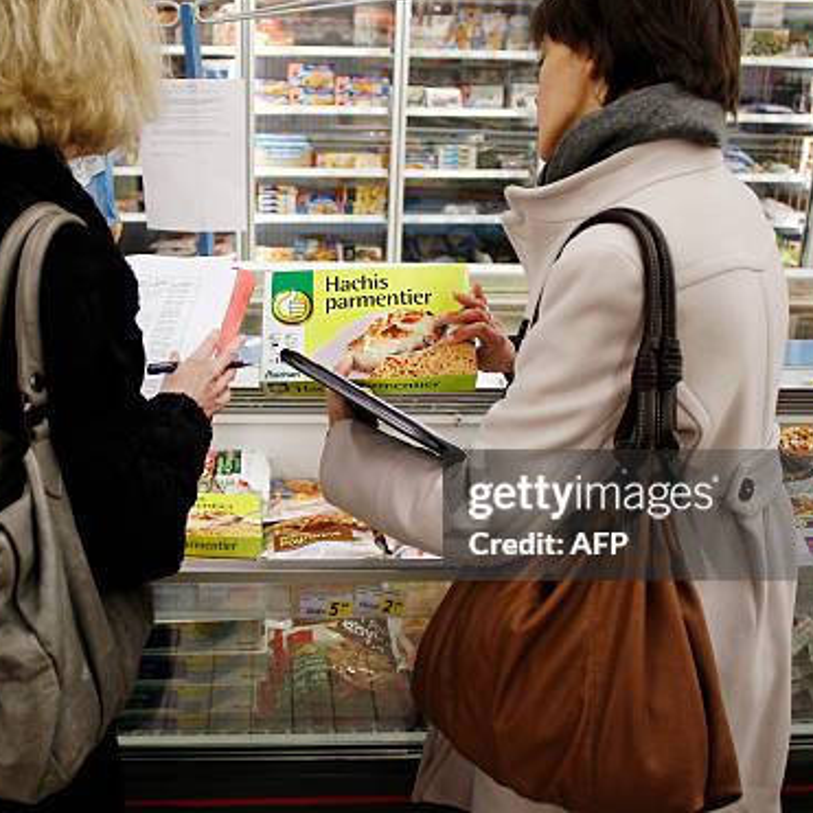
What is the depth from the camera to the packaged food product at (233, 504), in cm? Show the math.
Opposite edges: (228, 449), (228, 559)
True span parallel to the image plane: about 19.9 cm
Apparent span = 559 - 449 = 110 px
Focal length: about 970 px
Distance from the camera = focal length * true span / apparent span = 970 * 19.9 / 110 = 175.5 cm
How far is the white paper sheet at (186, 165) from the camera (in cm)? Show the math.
Opposite edges: (192, 78), (192, 233)
True span parallel to the image plane: about 38.0 cm
Apparent span = 233 - 78 = 155 px
Distance from the camera = focal length * true span / apparent span = 970 * 38.0 / 155 = 237.8 cm
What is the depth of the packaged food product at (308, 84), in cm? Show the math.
Opposite edges: (286, 83), (335, 83)
True span parallel to the image plane: about 26.1 cm
Apparent span = 335 - 286 = 49 px
Distance from the camera = focal length * true span / apparent span = 970 * 26.1 / 49 = 516.7 cm
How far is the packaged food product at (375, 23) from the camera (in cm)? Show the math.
Opposite edges: (372, 4), (372, 46)
True span parallel to the image plane: about 22.2 cm
Apparent span = 46 - 4 = 42 px
Distance from the camera = focal length * true span / apparent span = 970 * 22.2 / 42 = 512.7 cm
